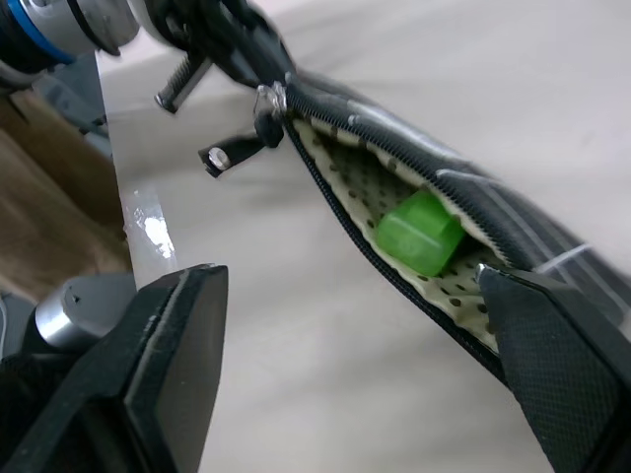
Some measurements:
The highlighter seen at (421, 232) and point (70, 190) are 97.8 cm apart.
The highlighter seen at (421, 232) sits 14.2 cm from the camera.
Looking through the camera, point (70, 190) is about 90.5 cm away.
